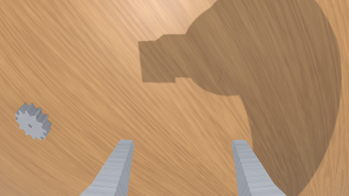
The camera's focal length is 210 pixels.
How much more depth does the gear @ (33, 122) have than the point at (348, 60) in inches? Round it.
2 inches.

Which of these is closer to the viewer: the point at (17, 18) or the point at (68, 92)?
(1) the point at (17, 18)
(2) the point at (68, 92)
(1) the point at (17, 18)

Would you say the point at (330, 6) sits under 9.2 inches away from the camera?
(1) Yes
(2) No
(1) Yes

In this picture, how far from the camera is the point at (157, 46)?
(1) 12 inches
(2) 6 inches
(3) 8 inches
(2) 6 inches

